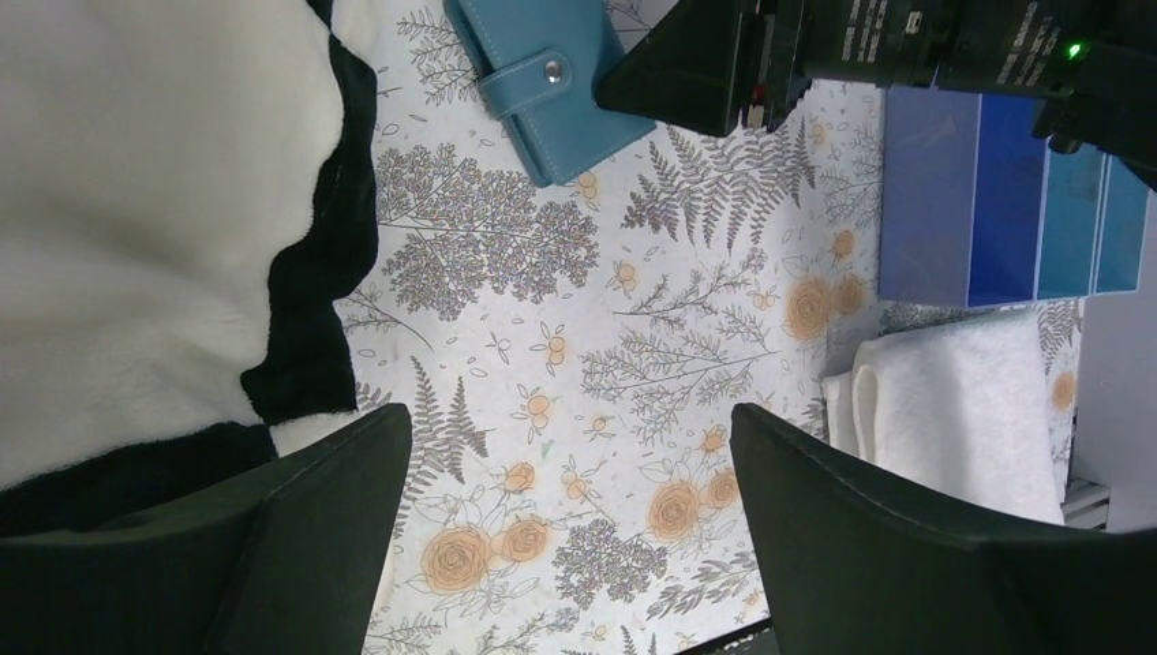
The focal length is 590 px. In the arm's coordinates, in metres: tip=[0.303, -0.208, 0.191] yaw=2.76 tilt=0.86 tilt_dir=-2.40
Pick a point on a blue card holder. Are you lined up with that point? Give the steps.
Blue card holder: at (543, 48)
Spot straight below the gripper: (426, 331)
Offset right in the image ≈ 0.057 m
Offset up in the image ≈ 0.142 m
Image right, in the arm's axes = (cos(yaw), sin(yaw)) = (cos(2.76), sin(2.76)) = (-0.928, 0.372)
Image up, in the arm's axes = (-sin(yaw), cos(yaw)) = (-0.372, -0.928)
Move = offset right × image right + offset up × image up = 0.057 × (-0.928, 0.372) + 0.142 × (-0.372, -0.928) = (-0.106, -0.111) m
Goal = tip + move = (0.303, -0.208) + (-0.106, -0.111) = (0.197, -0.319) m
Distance to move = √((-0.106)² + (-0.111)²) = 0.153 m
Lined up (within 0.02 m)? 0.153 ≥ 0.02, so no
